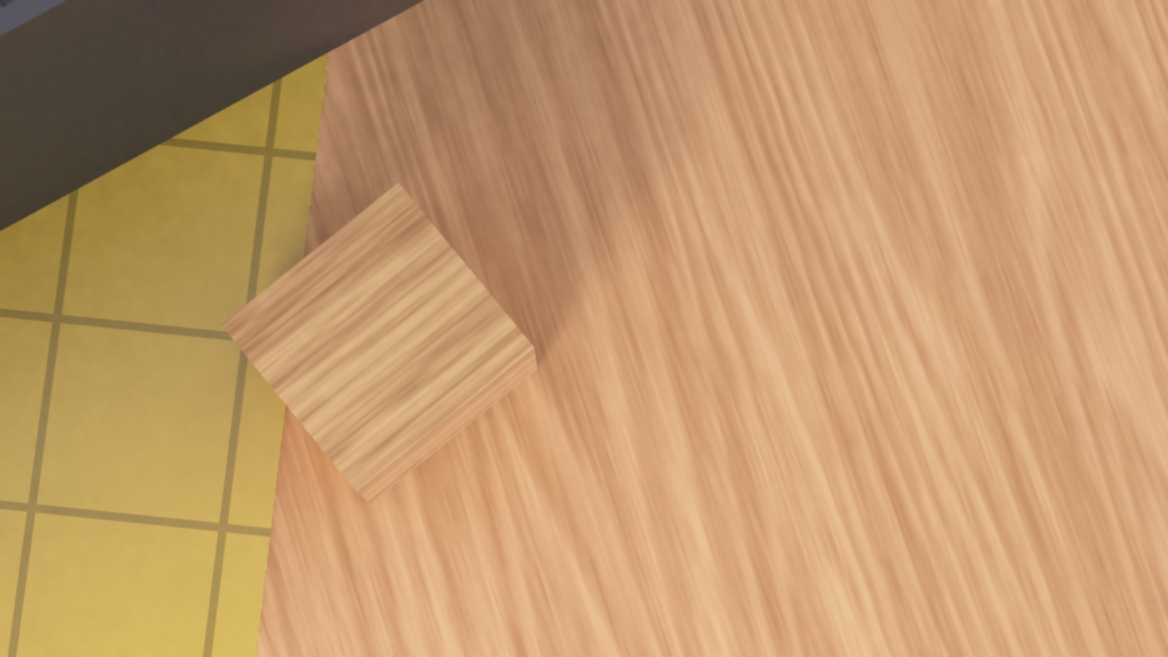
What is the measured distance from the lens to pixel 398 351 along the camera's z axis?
531 mm

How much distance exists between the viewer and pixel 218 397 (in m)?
0.57

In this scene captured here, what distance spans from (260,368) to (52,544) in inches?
2.92

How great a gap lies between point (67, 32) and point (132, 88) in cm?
5.4

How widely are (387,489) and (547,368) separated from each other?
0.05 metres

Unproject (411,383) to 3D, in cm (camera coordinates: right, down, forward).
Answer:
(-3.7, 1.2, 53.0)

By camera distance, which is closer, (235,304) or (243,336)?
(243,336)

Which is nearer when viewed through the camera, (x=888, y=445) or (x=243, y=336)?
(x=243, y=336)

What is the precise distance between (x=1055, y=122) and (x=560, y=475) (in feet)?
0.47

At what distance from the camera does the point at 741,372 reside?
57.0 cm

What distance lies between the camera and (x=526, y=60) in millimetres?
580

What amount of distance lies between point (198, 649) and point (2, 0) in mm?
159

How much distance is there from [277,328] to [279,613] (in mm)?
72

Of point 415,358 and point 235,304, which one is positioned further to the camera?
point 235,304

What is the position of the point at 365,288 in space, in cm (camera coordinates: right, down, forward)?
(-4.7, -0.9, 53.3)

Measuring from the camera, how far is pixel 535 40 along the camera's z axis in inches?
22.86

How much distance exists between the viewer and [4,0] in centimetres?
57.8

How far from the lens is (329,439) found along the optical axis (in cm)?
52.8

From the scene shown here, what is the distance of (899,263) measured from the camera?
573 mm

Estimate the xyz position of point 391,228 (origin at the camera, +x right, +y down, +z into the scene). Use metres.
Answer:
(-0.042, -0.022, 0.535)

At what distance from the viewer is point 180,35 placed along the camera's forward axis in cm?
51.1
